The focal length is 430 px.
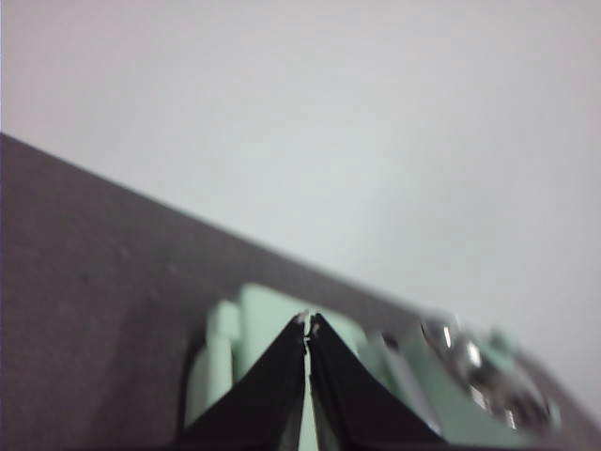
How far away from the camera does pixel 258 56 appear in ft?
2.170

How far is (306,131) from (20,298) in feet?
1.592

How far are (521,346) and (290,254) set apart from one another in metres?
0.690

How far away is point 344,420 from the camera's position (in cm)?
7.1

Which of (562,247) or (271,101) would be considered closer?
(271,101)

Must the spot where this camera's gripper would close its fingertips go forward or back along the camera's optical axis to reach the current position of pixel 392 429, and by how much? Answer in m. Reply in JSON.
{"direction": "back", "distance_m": 0.064}

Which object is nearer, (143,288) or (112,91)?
(143,288)

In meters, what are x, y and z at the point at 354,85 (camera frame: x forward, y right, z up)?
(0.715, 0.078, 0.234)

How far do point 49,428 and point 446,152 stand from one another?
727 millimetres

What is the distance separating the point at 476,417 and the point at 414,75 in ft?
1.792

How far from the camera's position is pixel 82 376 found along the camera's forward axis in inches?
14.15

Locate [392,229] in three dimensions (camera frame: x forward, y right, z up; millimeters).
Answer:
(858, 170, -8)

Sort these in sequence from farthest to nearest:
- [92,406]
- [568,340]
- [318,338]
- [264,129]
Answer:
[568,340] > [264,129] > [92,406] > [318,338]

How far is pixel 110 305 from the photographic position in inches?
17.62

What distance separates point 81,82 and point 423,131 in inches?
22.17

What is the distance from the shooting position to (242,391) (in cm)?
8.1

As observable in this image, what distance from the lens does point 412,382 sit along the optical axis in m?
0.383

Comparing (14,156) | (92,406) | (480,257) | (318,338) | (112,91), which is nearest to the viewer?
(318,338)

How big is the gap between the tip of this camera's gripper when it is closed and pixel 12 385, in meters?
0.304

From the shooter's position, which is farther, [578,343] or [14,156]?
[578,343]

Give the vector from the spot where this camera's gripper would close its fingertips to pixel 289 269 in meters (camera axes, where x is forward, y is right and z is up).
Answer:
(0.629, -0.032, -0.051)

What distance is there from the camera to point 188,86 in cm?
66.0

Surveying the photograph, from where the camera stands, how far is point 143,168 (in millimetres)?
701

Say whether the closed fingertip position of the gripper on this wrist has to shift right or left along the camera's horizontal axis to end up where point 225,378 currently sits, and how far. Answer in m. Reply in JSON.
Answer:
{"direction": "left", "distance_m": 0.065}

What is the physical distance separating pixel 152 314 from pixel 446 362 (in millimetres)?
313

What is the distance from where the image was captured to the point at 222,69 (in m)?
0.658

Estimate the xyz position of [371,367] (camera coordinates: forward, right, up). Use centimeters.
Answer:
(43.1, 6.4, -14.3)
